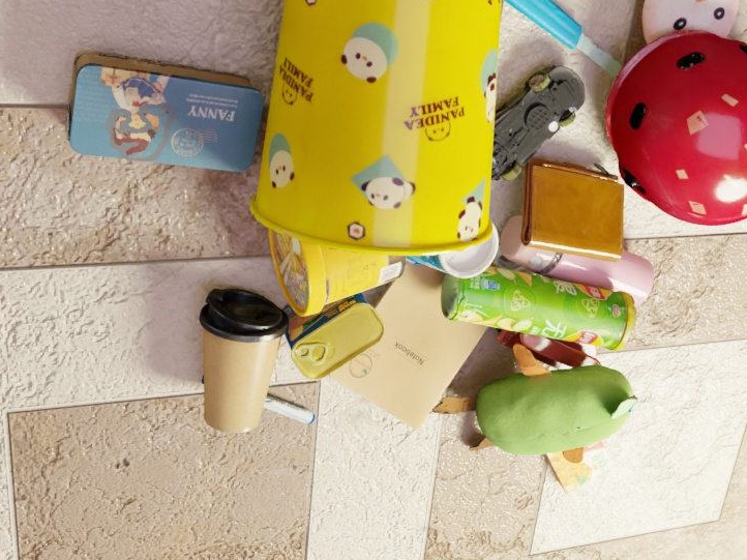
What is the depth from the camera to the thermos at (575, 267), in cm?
114.2
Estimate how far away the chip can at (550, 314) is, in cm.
109.0
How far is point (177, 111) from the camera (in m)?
0.865
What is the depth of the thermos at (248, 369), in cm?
100.8
